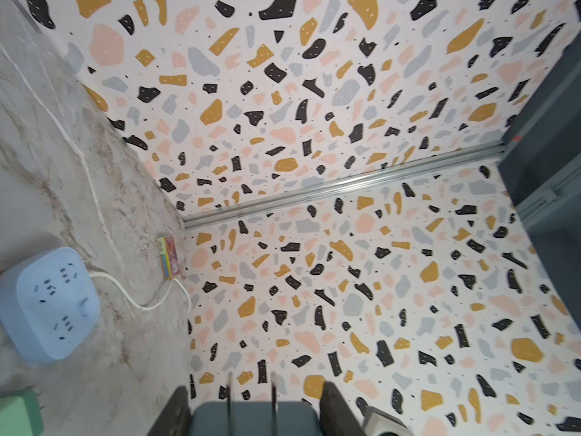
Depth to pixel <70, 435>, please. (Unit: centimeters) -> approximately 26.2 cm
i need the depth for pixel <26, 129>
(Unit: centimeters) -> approximately 29.9 cm
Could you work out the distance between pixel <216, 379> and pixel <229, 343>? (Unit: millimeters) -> approximately 88 mm
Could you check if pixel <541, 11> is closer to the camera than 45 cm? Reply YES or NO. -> NO
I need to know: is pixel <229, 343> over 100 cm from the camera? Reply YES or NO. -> NO
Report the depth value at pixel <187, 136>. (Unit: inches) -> approximately 24.3 in
